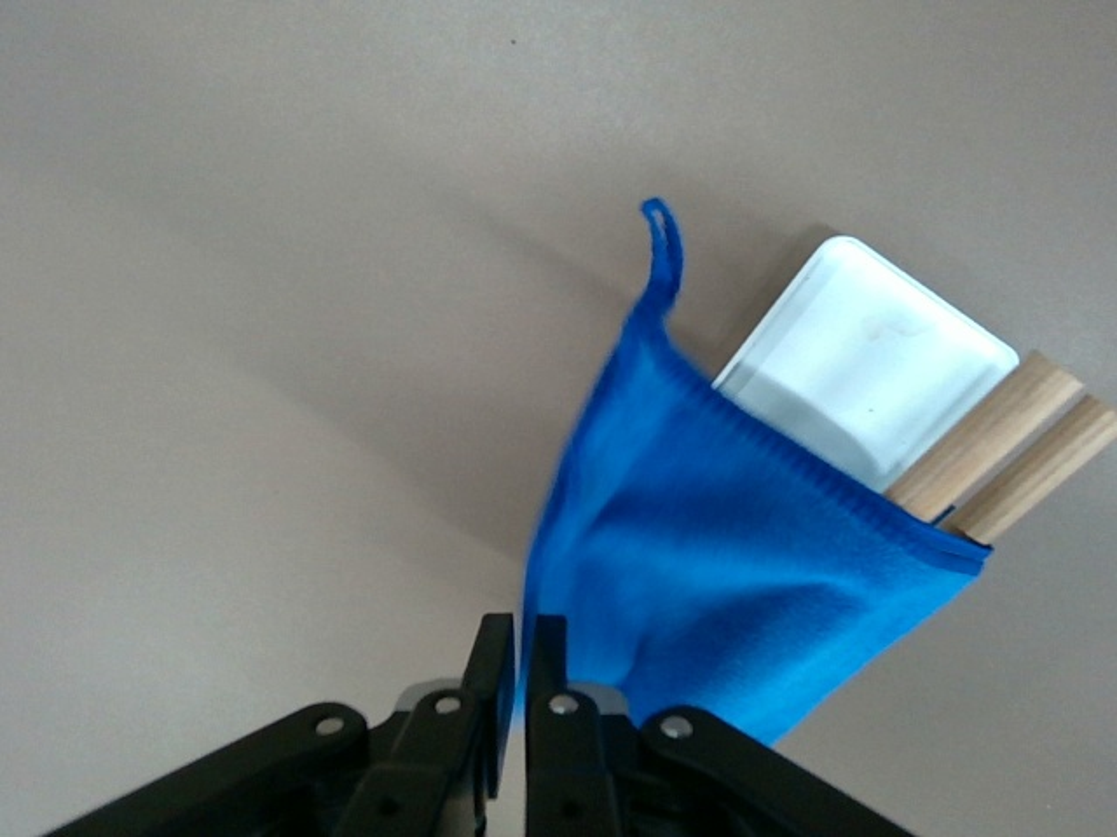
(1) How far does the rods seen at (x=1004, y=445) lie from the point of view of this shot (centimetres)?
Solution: I'd estimate 18.5 cm.
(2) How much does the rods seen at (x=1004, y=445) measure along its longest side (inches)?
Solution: It measures roughly 2.2 in.
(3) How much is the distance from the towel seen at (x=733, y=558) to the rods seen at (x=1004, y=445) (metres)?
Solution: approx 0.083 m
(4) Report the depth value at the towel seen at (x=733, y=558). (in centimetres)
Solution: It's 21.8 cm away.
